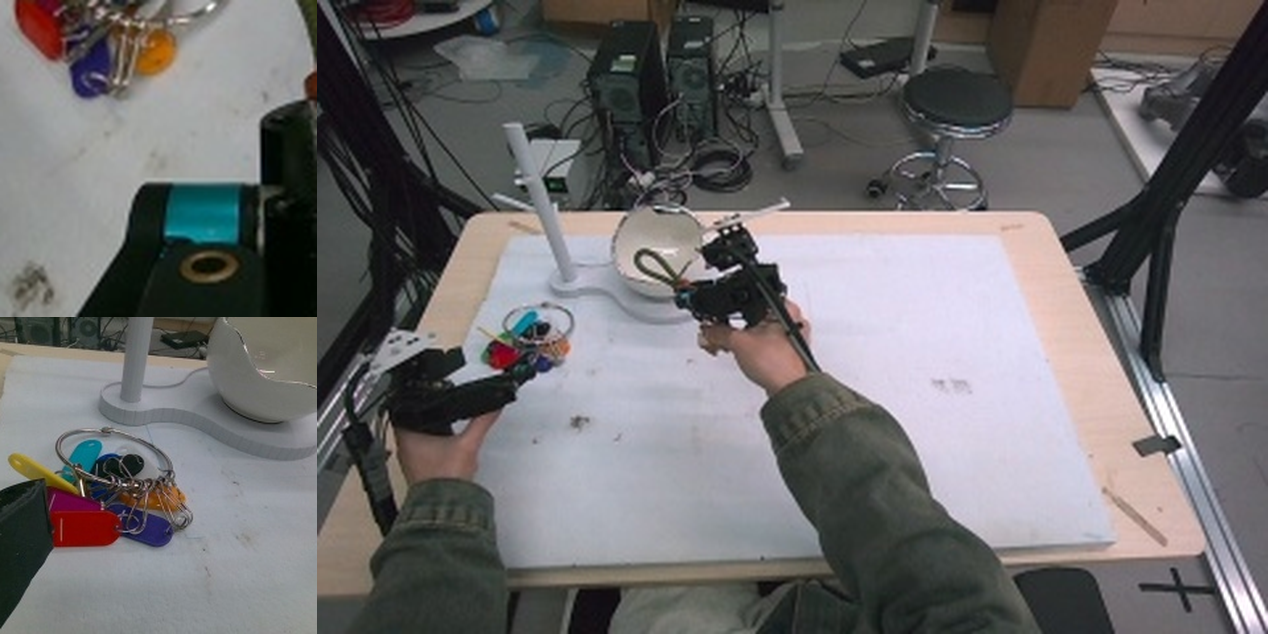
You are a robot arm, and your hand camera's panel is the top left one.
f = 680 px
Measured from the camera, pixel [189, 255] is 7 centimeters away.
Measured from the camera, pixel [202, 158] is 30 centimeters away.
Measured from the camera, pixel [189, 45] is 33 centimeters away.
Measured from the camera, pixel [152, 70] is 33 centimeters away.
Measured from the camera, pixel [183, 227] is 8 centimeters away.
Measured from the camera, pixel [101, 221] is 30 centimeters away.
